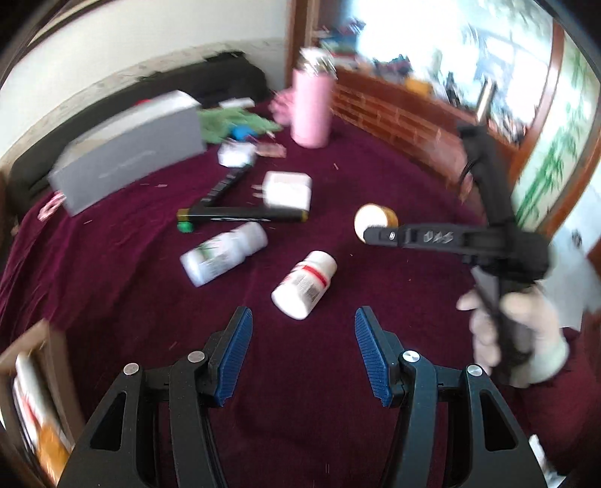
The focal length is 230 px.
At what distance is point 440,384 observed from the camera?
0.063 metres

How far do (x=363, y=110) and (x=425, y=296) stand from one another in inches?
38.42

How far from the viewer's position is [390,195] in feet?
1.026

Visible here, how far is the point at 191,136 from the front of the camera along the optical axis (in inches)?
12.51

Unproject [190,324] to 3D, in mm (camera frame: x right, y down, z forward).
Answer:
(-100, 63, 184)

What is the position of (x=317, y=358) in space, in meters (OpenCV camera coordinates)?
(0.013, 0.086, 0.175)

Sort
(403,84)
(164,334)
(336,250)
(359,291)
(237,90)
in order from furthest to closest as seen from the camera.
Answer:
(237,90), (403,84), (336,250), (359,291), (164,334)

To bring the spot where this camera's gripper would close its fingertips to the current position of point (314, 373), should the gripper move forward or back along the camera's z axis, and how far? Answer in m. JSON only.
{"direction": "forward", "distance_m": 0.037}

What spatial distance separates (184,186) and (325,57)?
0.965 feet

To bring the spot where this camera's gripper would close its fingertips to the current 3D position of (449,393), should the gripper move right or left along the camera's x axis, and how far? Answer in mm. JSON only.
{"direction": "right", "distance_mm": 55}

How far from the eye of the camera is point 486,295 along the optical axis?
0.137m

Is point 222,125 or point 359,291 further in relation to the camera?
point 222,125

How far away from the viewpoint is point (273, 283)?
216 mm

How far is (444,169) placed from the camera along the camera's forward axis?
0.730 meters

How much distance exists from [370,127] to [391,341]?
3.456ft

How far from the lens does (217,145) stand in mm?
373

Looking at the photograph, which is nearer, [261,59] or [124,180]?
[124,180]

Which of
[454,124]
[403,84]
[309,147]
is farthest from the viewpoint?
[403,84]

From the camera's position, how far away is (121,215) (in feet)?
0.850

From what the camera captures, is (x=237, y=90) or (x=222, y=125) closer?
(x=222, y=125)

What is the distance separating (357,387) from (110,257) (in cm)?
30.8

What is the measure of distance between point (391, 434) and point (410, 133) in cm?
96.8

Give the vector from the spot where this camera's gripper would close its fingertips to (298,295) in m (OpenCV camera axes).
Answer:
(-0.002, -0.002, 0.048)

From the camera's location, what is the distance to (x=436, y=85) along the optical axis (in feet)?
1.930

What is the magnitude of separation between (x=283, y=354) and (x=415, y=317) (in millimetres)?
131

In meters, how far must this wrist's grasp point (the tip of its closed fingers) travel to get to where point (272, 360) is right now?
0.071

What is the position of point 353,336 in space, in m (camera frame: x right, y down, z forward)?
(0.045, 0.072, 0.189)
